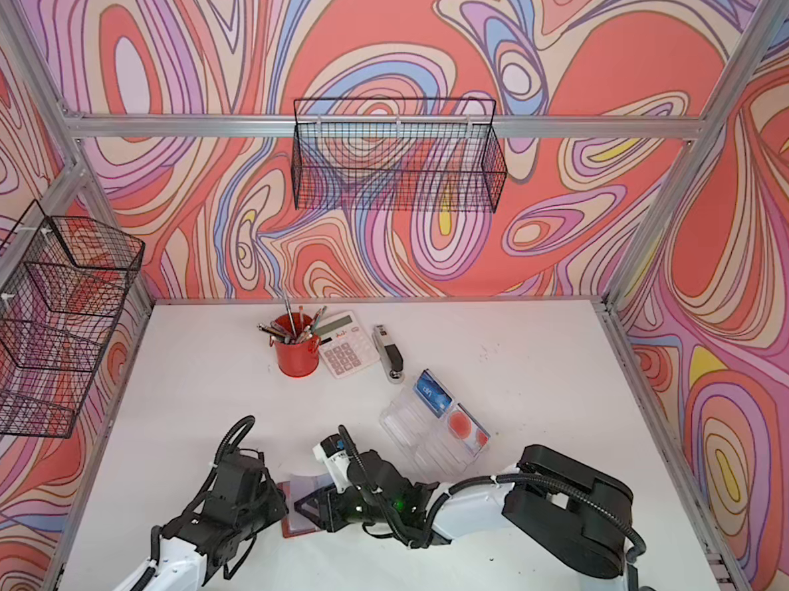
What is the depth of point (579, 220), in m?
1.123
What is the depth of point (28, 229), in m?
0.815
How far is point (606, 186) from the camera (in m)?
1.047
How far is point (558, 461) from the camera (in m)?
0.541
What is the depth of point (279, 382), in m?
1.099
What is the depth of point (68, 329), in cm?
94.4
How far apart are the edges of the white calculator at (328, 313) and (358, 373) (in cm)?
16.0
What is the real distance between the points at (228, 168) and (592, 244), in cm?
85.4
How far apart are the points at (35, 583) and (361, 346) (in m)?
0.750
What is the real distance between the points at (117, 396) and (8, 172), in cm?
50.2
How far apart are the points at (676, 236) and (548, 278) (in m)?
0.290
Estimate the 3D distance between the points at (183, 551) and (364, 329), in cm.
69.7
